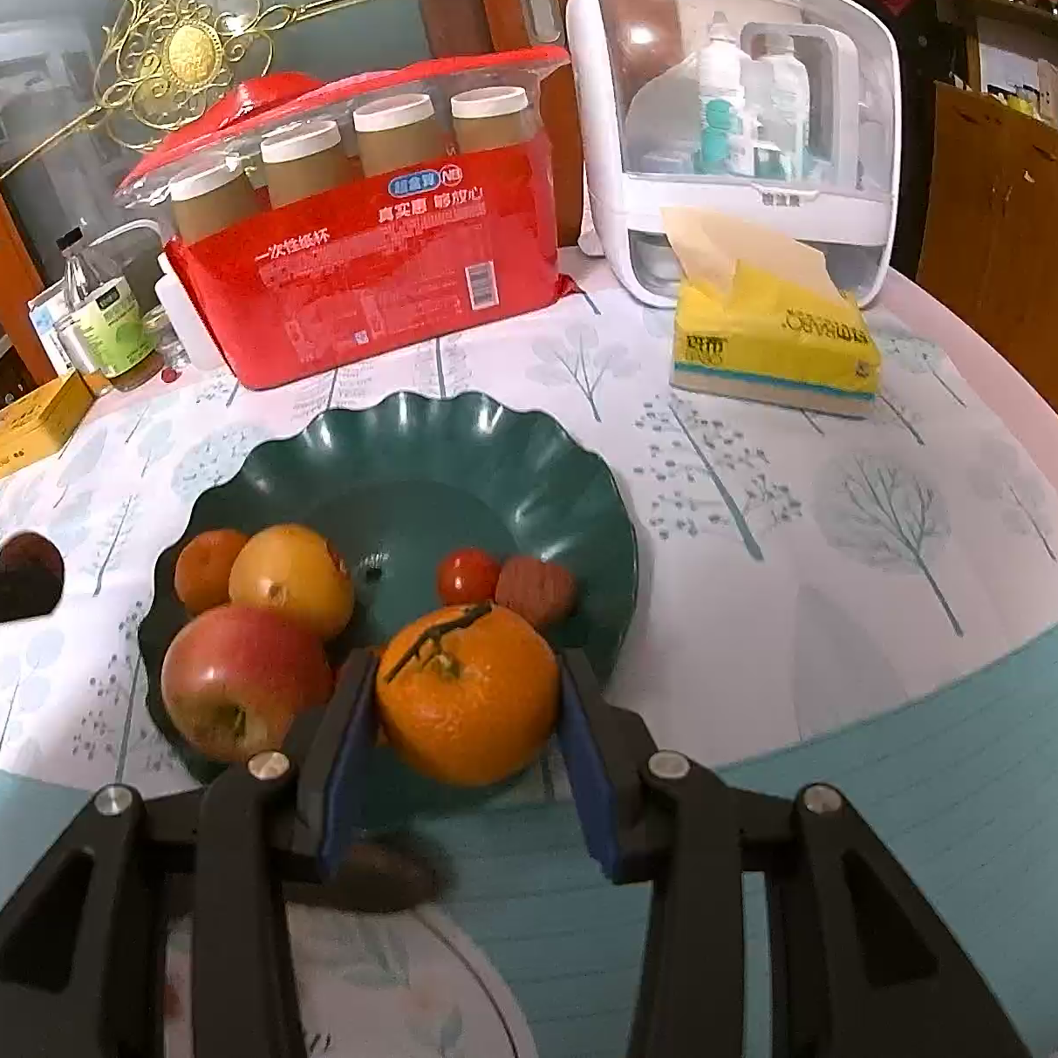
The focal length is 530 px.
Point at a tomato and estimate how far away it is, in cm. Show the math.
Location: (466, 576)
Opposite edges: (436, 576), (498, 576)
Size in the image = 498 - 436 = 62 px
Physical size ~ 2.5 cm
Depth = focal length * physical size / size in the image = 530 * 2.5 / 62 = 21.4 cm
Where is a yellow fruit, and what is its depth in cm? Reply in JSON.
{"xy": [287, 571], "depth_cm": 20.4}
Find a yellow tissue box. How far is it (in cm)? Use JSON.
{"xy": [771, 339], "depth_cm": 25.7}
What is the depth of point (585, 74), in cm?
26.5
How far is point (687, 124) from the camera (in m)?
0.331
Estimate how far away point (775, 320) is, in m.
0.254
